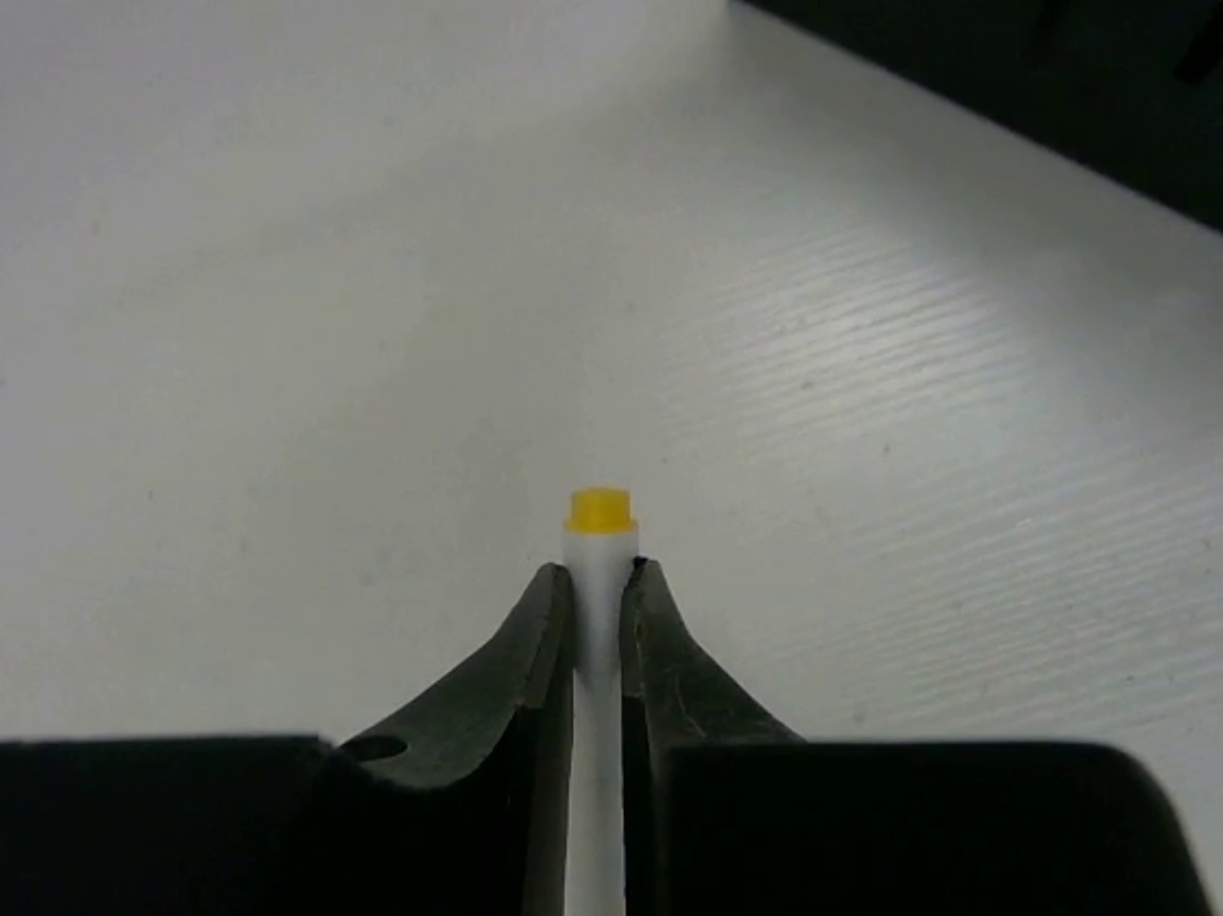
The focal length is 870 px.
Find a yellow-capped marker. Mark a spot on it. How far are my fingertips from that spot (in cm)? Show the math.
Where the fingertips would meet: at (606, 582), depth ≈ 14.9 cm
Yellow-capped marker: at (600, 509), depth ≈ 14.7 cm
Ahead = object depth - fingertip depth = 14.7 - 14.9 = -0.2 cm
Right of the fingertips ≈ -0.1 cm
Down from the fingertips ≈ -1.3 cm
Total distance = √(ahead² + right² + down²) = √((-0.2)² + (-0.1)² + (-1.3)²) = 1.3 cm
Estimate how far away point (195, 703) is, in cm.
27.6
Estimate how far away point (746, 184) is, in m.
0.254
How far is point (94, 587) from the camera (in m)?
0.290
